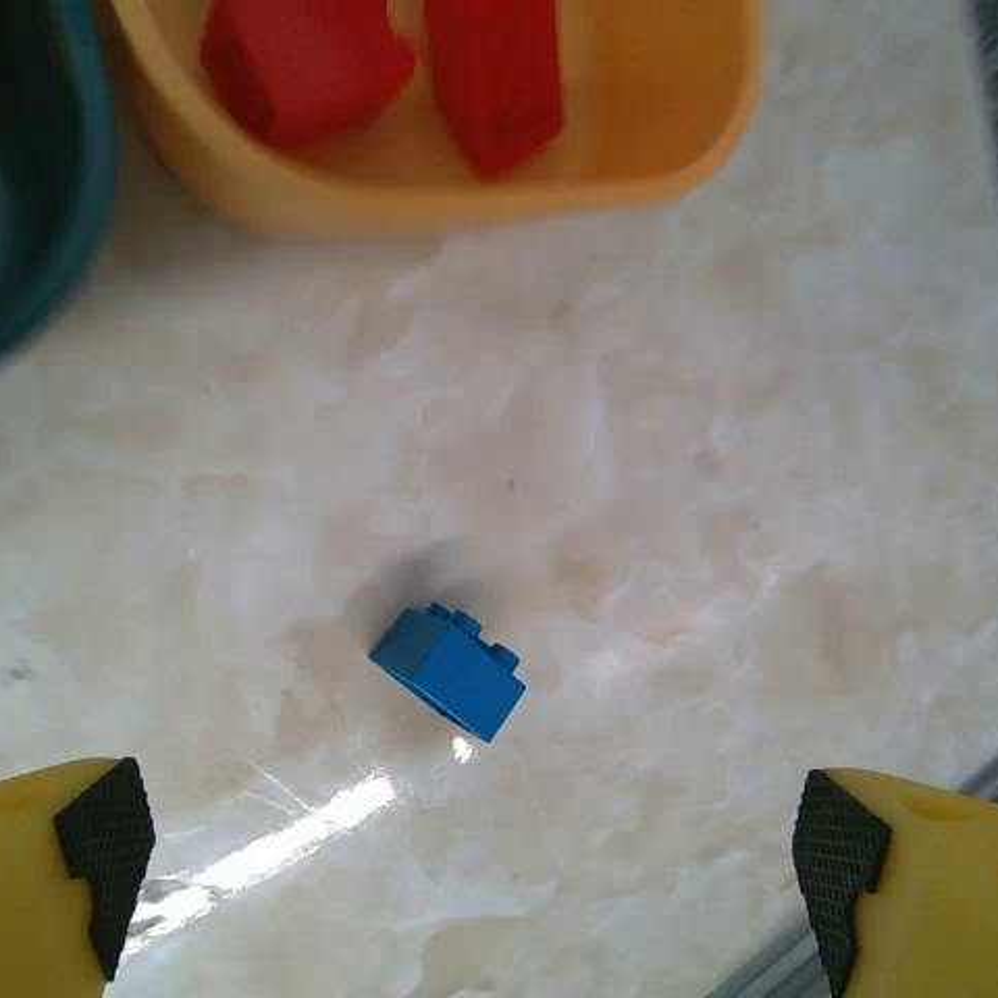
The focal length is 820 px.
Query: How far to the left or right of where the gripper is pointing is the brick in centimetres? Reply in plain English.
Result: To be in line with the brick, the fingertips should slide 0.6 centimetres to the left.
Query: Going 5 centimetres along the direction the fingers point: short of the brick still? True or false?
Result: True.
